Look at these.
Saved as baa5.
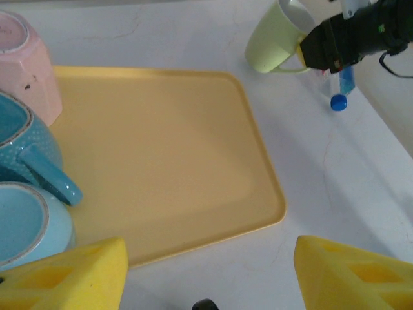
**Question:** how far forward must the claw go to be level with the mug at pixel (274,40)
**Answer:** 370 millimeters

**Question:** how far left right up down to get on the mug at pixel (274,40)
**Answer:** 103 millimeters right and 62 millimeters up

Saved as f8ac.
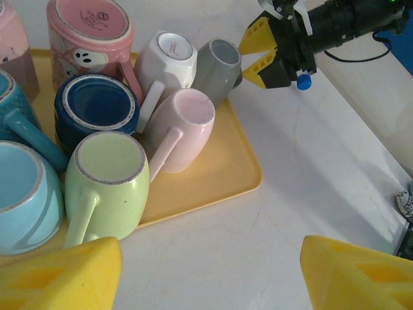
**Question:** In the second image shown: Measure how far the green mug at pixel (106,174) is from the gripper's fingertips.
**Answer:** 140 millimeters

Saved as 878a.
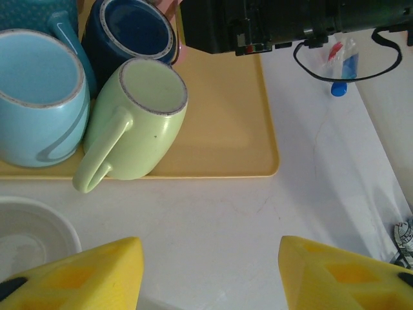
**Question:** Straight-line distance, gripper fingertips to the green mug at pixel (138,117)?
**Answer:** 123 millimeters

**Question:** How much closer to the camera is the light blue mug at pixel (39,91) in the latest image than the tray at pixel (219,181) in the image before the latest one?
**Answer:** 221 millimeters

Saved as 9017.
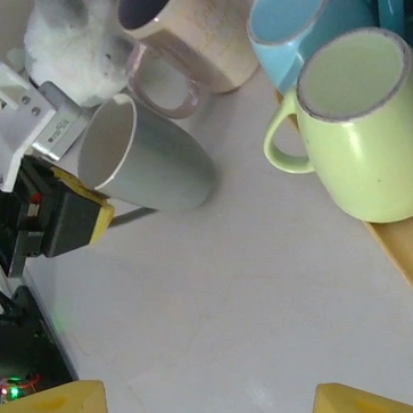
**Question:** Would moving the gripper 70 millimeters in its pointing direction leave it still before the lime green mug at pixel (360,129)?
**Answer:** Yes

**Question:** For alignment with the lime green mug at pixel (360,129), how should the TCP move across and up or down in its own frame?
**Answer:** 75 millimeters right and 23 millimeters up

